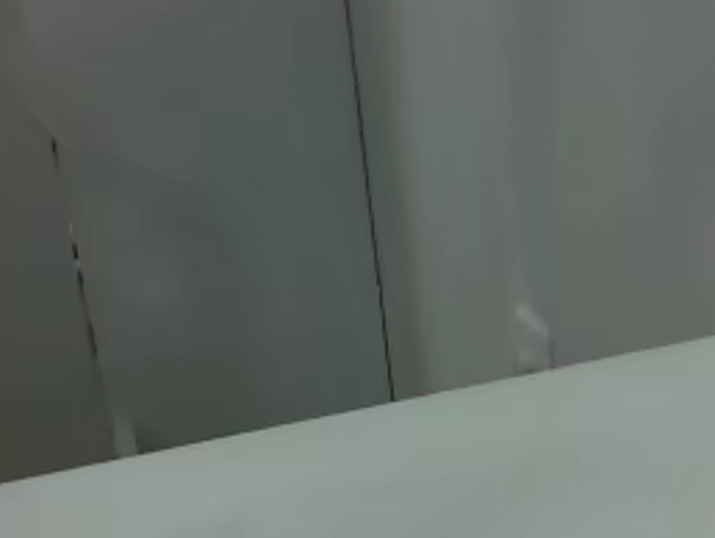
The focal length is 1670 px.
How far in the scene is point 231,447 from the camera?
2.253ft

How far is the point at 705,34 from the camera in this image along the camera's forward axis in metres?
1.087

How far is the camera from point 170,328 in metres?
1.966

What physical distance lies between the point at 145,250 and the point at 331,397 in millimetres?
308

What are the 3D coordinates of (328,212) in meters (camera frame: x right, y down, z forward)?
(-0.034, -0.066, 1.978)

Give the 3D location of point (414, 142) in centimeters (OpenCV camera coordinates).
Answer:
(5.9, -13.0, 175.4)

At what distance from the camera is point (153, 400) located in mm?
1992

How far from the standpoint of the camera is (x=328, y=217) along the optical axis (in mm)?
1981

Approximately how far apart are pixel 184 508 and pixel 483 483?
116 mm

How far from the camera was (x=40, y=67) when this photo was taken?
5.994 feet

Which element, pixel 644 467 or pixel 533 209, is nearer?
pixel 644 467

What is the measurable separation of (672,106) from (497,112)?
0.352 m

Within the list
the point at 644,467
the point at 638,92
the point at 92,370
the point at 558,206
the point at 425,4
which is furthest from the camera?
the point at 92,370

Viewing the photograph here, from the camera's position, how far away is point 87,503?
2.154 ft

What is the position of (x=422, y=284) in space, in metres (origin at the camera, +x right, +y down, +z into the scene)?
(0.071, 0.016, 1.820)

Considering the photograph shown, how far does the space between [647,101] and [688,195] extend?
0.080 m

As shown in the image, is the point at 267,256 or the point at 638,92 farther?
the point at 267,256

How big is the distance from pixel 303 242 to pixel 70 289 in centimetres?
27.6

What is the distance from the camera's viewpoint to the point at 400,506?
0.620 metres

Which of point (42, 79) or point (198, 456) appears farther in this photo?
point (42, 79)

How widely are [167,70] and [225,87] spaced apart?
68mm

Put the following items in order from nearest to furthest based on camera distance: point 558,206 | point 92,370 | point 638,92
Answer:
point 638,92 < point 558,206 < point 92,370

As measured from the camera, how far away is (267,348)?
2.014 metres
